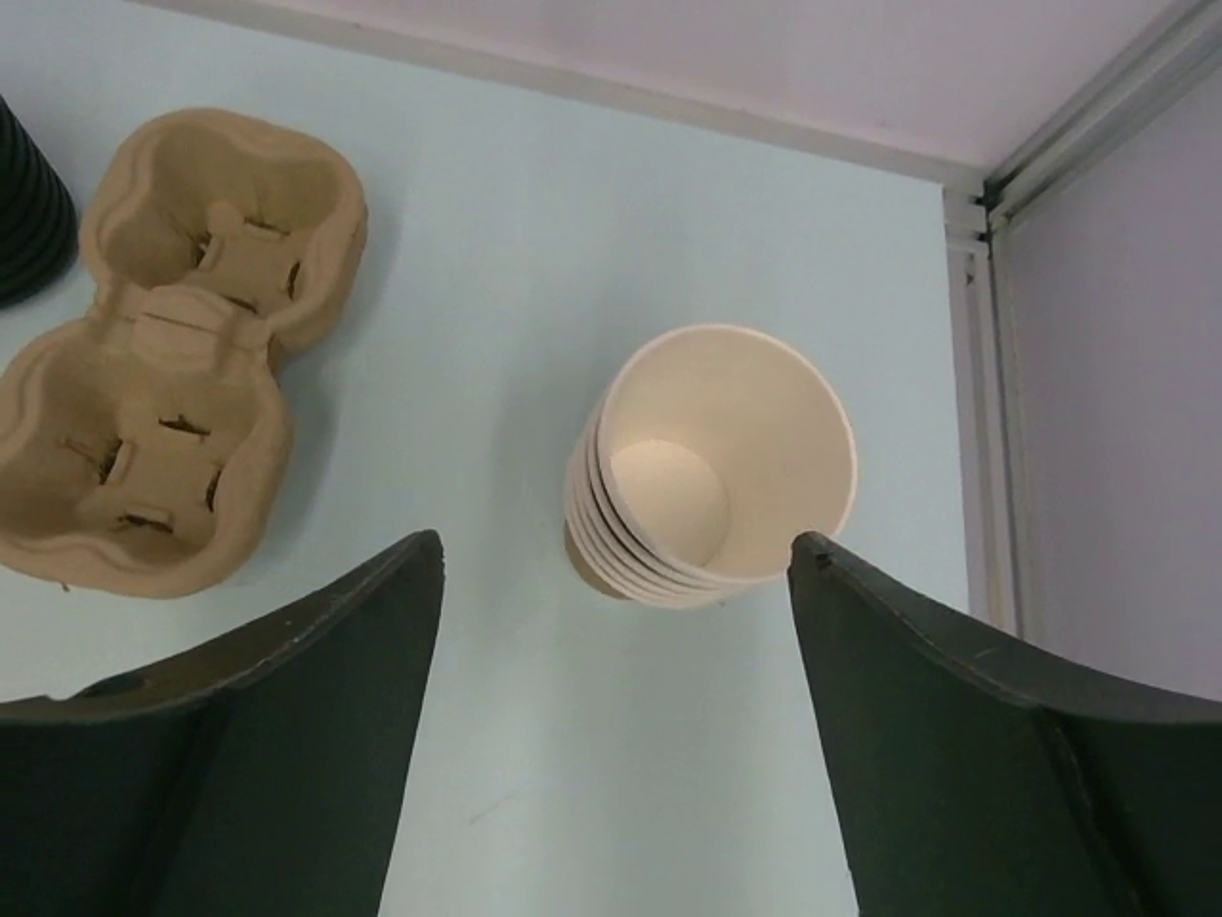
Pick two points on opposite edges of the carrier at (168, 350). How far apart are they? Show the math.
Actual span ≈ 21.3 cm
Edge pixels: (83, 587), (253, 118)
Span in pixels = √((253 - 83)² + (587 - 118)²) = 499 px
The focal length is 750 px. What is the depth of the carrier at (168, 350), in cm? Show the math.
Depth = focal length · actual span / span in pixels = 750 · 21.3 / 499 = 32.0 cm
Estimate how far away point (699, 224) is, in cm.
44.5
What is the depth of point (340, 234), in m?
0.326
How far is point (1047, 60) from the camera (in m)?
0.434
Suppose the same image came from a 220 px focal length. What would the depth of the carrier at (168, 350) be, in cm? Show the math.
Depth = focal length · actual span / span in pixels = 220 · 21.3 / 499 = 9.4 cm
